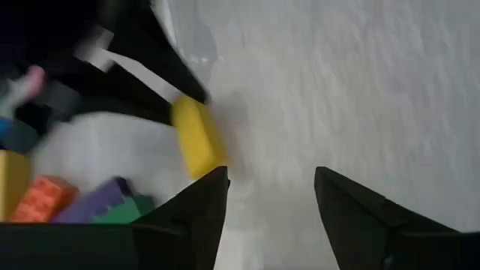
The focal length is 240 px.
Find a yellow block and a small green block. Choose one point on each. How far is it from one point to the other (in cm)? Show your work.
Yellow block: at (202, 148), depth: about 15.1 cm
Small green block: at (122, 214), depth: about 20.5 cm
Gap in the image plane: about 9.7 cm
Depth gap = 20.5 - 15.1 = 5.4 cm
Distance = sqrt(gap in the image plane^2 + depth gap^2) = sqrt(9.7^2 + 5.4^2) = 11.1 cm
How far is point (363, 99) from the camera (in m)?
0.233
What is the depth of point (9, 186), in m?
0.240
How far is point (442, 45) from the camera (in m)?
0.233
